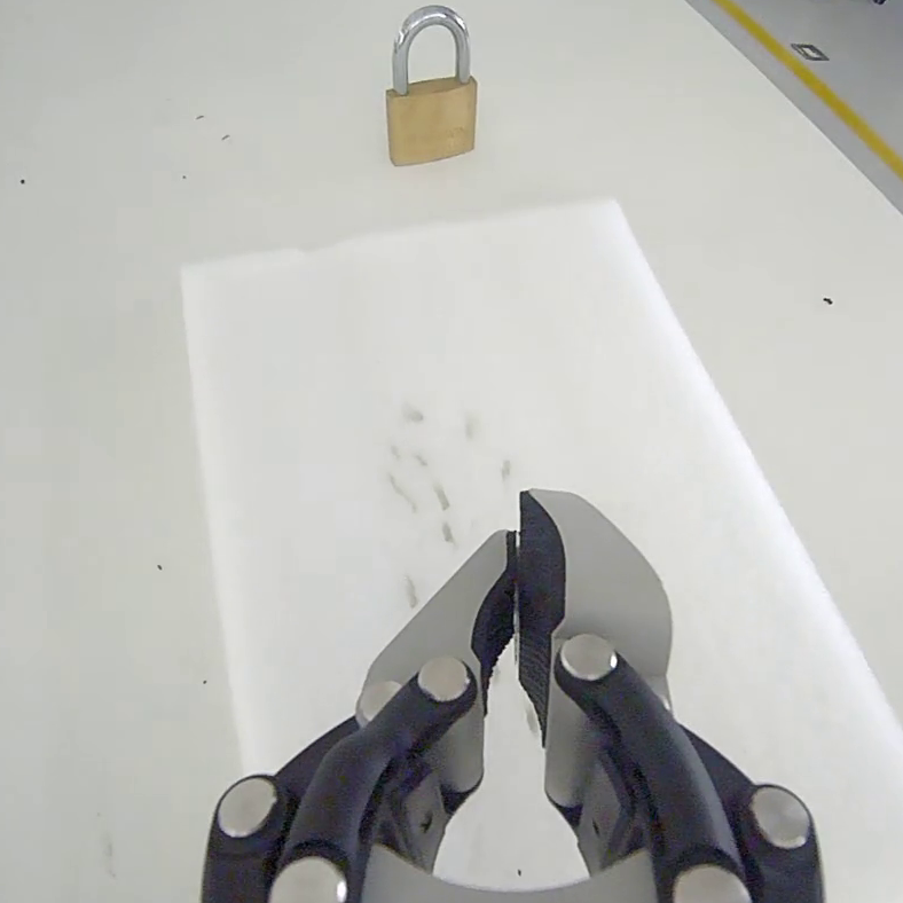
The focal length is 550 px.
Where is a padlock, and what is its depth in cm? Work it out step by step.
Position in the image: (431, 104)
Endpoints: (391, 85), (477, 85)
Span in pixels = 477 - 391 = 86 px
Actual span: about 4.1 cm
Distance = focal length * actual span / span in pixels = 550 * 4.1 / 86 = 26.2 cm
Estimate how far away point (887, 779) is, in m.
0.161
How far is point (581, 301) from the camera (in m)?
0.237
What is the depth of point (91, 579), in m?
0.173
